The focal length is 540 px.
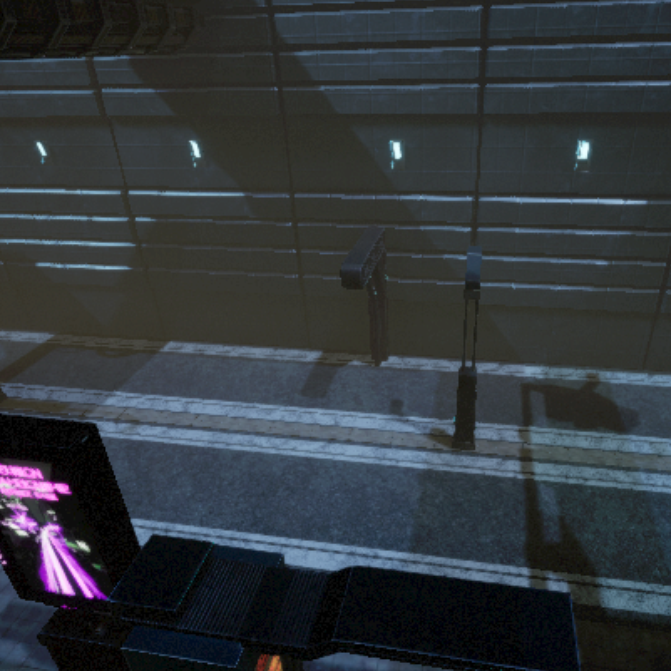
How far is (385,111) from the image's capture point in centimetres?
1571

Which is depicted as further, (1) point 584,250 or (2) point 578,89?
(1) point 584,250

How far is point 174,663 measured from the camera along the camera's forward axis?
23.2 feet

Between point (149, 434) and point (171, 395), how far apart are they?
6.66 ft

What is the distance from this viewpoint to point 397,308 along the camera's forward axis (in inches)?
744

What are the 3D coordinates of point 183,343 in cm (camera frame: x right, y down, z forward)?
(-587, 34, 2185)

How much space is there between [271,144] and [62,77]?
6.90 metres

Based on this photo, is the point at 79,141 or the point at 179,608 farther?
the point at 79,141

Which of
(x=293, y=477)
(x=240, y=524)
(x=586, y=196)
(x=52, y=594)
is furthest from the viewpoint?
(x=586, y=196)

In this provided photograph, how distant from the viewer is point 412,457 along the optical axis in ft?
48.6

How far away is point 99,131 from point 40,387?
897cm

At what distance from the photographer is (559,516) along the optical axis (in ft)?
41.0

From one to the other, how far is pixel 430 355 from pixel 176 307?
32.6 ft

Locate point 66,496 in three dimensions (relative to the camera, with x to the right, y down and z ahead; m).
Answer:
(-3.43, 2.08, 7.32)

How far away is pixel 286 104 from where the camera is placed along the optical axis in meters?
16.4

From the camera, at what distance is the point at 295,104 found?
16338 mm

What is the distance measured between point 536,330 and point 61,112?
17.3 m

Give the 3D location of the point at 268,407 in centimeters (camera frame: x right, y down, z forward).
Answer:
(-206, 232, 1756)

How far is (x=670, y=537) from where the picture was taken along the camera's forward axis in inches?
457

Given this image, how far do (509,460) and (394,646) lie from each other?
897 centimetres

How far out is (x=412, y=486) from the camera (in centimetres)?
1386

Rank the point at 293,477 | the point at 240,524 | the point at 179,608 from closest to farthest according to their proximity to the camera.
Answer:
the point at 179,608, the point at 240,524, the point at 293,477

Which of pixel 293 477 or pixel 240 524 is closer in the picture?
pixel 240 524
